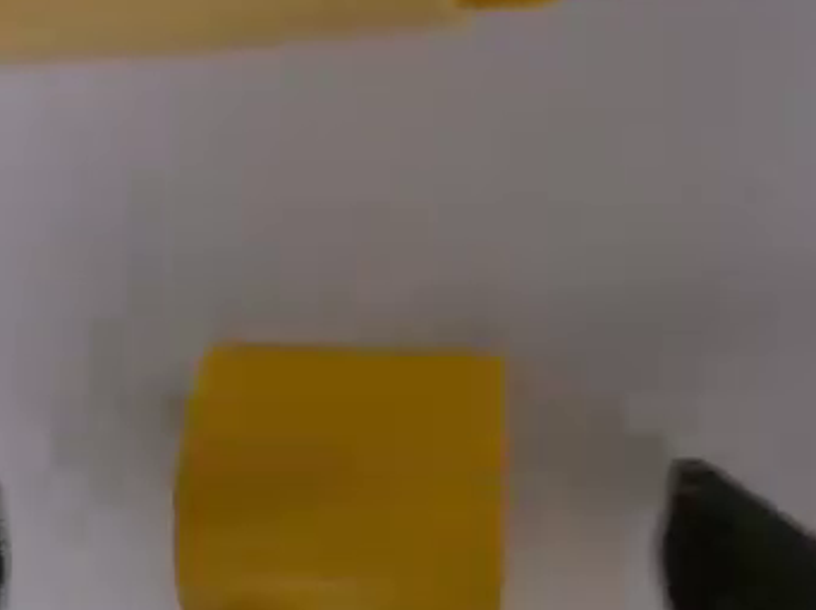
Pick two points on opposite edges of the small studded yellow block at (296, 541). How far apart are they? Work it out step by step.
Physical size ≈ 2.9 cm
Opposite edges: (175, 541), (503, 541)
Apparent size = 503 - 175 = 328 px
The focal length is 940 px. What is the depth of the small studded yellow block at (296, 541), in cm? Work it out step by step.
Distance = focal length × physical size / apparent size = 940 × 2.9 / 328 = 8.3 cm
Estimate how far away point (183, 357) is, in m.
0.10
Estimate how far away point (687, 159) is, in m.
0.08
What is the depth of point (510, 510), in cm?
10.6
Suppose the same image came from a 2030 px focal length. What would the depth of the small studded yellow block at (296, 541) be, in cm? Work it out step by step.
Distance = focal length × physical size / apparent size = 2030 × 2.9 / 328 = 17.9 cm
